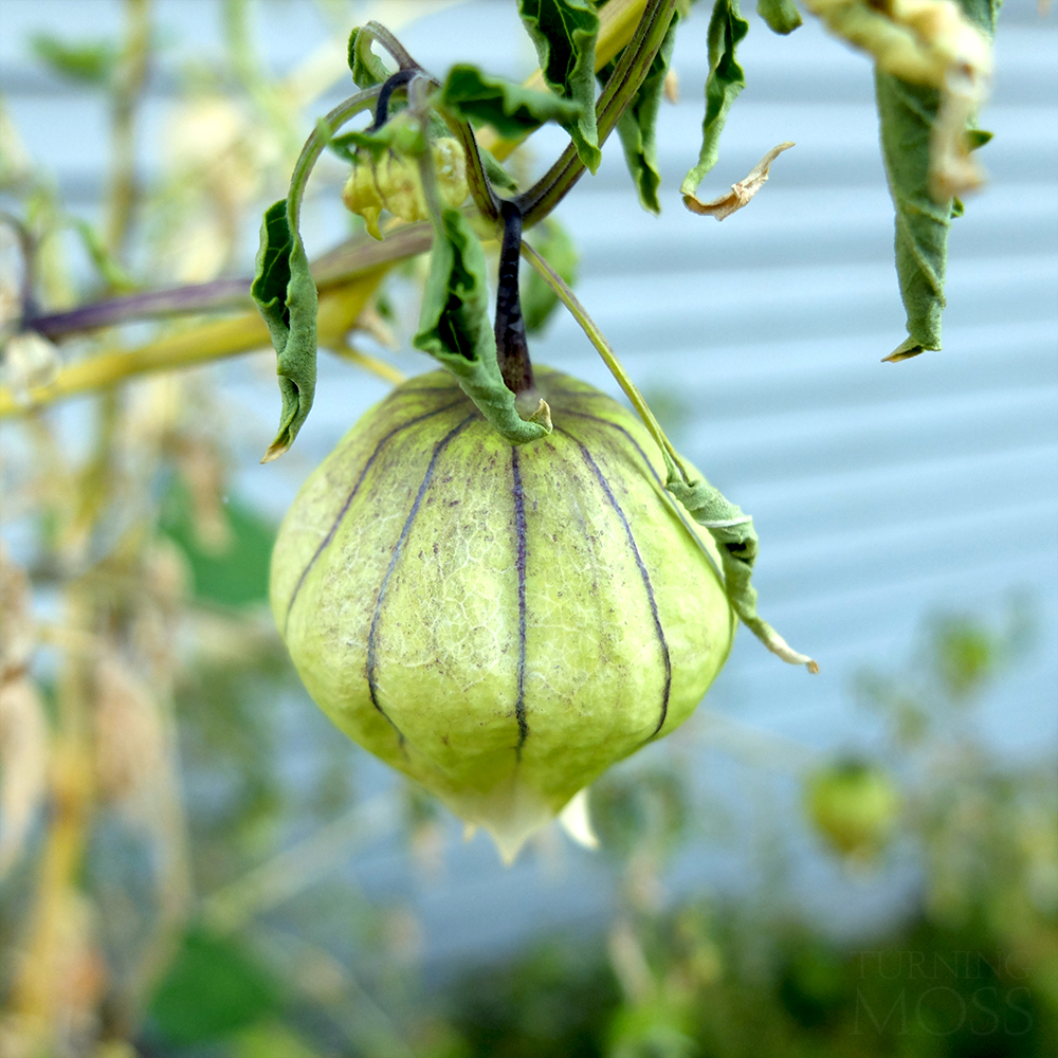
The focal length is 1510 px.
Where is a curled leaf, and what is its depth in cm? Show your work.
Location: (288, 320)
Opposite edges: (279, 201), (292, 442)
Size in the image = √((292 - 279)² + (442 - 201)²) = 241 px
Actual size ≈ 2.3 cm
Depth = focal length · actual size / size in the image = 1510 · 2.3 / 241 = 14.4 cm
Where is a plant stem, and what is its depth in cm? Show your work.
Location: (602, 351)
Opposite edges: (524, 241), (687, 478)
Size in the image = √((687 - 524)² + (478 - 241)²) = 288 px
Actual size ≈ 3.0 cm
Depth = focal length · actual size / size in the image = 1510 · 3.0 / 288 = 15.7 cm
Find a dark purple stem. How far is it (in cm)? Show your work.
Location: (143, 307)
Opposite edges: (24, 326), (249, 290)
Size in the image = √((249 - 24)² + (326 - 290)²) = 228 px
Actual size ≈ 3.1 cm
Depth = focal length · actual size / size in the image = 1510 · 3.1 / 228 = 20.5 cm
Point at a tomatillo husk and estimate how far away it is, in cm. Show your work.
Location: (499, 597)
Opposite edges: (305, 482), (690, 711)
Size in the image = √((690 - 305)² + (711 - 482)²) = 448 px
Actual size ≈ 4.9 cm
Depth = focal length · actual size / size in the image = 1510 · 4.9 / 448 = 16.5 cm
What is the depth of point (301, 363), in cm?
14.4
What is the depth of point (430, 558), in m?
0.162
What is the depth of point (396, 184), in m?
0.140
